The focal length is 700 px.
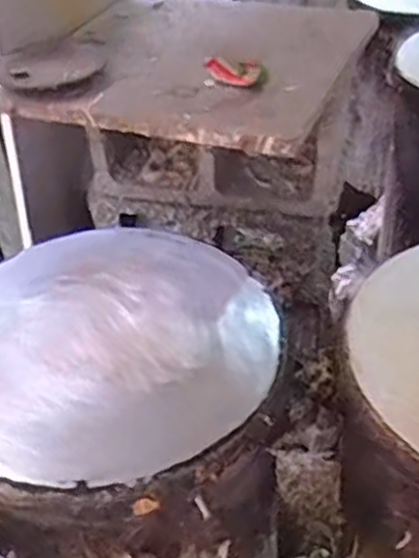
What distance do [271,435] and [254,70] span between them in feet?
1.55

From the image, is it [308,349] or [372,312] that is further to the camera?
[308,349]

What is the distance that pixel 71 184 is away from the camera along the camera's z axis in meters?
1.12

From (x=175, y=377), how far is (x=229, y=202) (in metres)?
0.46

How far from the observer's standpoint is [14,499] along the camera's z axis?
0.62 m

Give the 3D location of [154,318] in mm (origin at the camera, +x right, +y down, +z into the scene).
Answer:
(-60, 43, 761)

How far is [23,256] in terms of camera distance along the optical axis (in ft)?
2.85

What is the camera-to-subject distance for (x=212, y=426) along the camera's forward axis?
0.66m

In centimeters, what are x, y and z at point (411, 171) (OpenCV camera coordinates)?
(39.6, -21.0, 138.8)

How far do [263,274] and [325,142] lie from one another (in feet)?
0.92

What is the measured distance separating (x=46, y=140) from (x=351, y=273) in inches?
36.90

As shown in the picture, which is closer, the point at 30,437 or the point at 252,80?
the point at 30,437

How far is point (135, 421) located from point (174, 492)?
81mm

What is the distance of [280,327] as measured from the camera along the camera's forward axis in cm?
75.6

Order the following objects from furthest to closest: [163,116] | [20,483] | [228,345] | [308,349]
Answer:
[308,349], [163,116], [228,345], [20,483]

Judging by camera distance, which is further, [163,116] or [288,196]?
[288,196]

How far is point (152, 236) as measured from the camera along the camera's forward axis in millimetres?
879

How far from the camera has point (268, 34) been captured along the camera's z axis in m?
1.03

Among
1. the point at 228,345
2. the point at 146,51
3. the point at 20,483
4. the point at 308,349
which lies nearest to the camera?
the point at 20,483

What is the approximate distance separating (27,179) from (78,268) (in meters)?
0.34

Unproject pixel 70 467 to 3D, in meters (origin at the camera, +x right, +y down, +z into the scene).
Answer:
(-0.126, 0.171, 0.633)

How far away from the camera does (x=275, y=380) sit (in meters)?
0.69

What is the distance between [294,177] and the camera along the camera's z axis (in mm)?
1090
